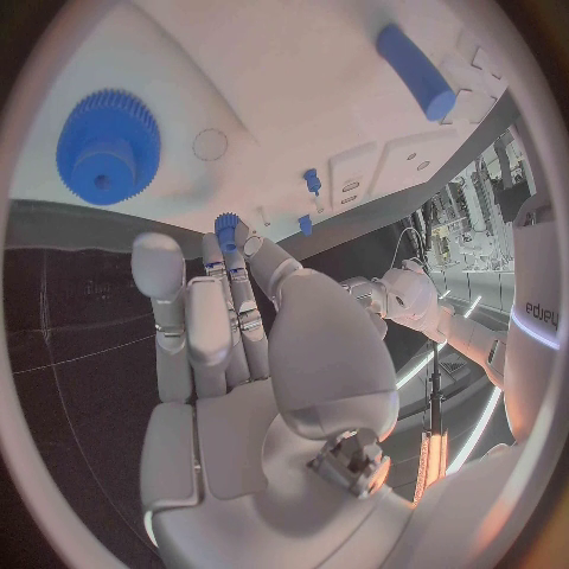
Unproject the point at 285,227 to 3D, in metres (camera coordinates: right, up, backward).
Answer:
(0.010, 0.082, -0.278)

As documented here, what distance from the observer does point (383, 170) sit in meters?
0.155

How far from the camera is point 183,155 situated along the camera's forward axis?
0.082 meters

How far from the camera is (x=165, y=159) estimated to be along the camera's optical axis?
0.251 ft

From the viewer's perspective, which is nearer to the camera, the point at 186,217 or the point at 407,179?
the point at 186,217

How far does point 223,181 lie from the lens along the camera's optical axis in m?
0.124

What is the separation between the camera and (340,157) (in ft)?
0.429

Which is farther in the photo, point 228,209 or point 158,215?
point 228,209

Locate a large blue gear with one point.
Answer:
(108,145)

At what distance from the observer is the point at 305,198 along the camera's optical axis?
0.201m

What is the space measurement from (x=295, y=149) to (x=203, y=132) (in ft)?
0.245

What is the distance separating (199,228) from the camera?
17.7cm

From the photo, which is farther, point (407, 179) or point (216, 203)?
point (407, 179)

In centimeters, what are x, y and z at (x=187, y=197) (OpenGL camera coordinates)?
(-8.2, 6.2, -12.1)

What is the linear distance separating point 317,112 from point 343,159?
66mm

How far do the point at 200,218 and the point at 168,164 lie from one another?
80 mm

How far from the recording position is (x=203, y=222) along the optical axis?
0.170 m

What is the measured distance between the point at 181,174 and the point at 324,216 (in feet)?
0.819
